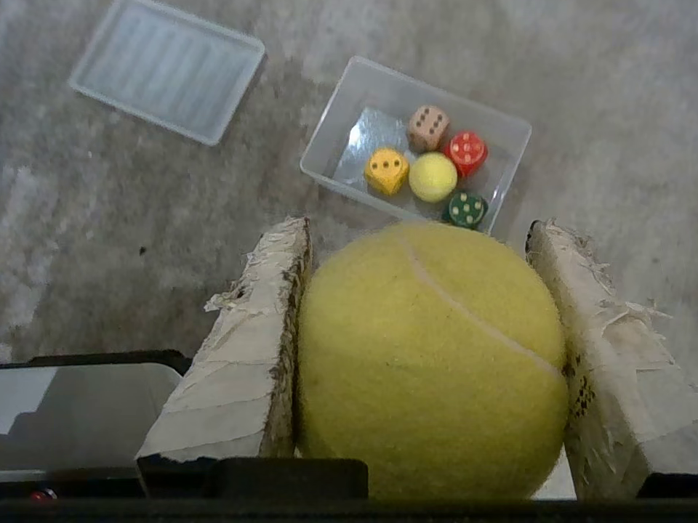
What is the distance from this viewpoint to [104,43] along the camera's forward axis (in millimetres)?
770

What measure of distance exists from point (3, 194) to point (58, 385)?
47.0 cm

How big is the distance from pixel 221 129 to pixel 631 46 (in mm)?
628

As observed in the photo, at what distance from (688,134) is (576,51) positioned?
0.661 feet

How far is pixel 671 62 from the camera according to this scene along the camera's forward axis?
657 mm

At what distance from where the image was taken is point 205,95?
734 millimetres

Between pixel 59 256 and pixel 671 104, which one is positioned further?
pixel 59 256

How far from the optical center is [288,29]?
28.98 inches

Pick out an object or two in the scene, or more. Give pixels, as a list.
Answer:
- clear box (510, 134)
- tennis ball (432, 360)

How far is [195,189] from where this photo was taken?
713mm

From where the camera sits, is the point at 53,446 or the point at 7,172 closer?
the point at 53,446

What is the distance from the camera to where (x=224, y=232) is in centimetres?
69.7

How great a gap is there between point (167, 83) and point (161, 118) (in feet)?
0.193

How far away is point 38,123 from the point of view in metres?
0.764

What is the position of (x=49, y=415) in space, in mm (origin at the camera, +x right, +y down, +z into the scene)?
(-266, 138, 431)

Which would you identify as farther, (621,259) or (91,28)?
(91,28)

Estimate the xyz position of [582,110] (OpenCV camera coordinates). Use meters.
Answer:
(0.341, -0.222, 0.661)

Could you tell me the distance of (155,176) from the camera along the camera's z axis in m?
0.725
